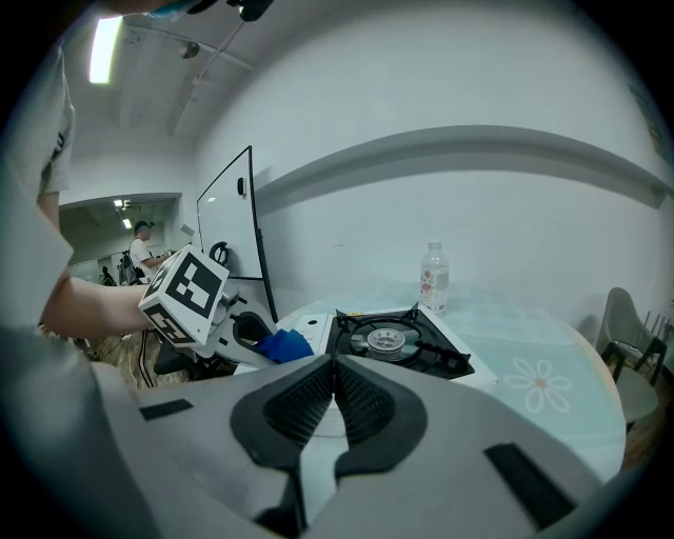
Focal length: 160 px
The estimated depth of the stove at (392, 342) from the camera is 25.8cm.
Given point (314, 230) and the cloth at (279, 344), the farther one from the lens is point (314, 230).
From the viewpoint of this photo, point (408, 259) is 81.7cm away.
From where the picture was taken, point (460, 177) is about 58.7cm away.
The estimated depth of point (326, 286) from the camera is 110.7cm.
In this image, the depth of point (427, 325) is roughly 28.4cm.
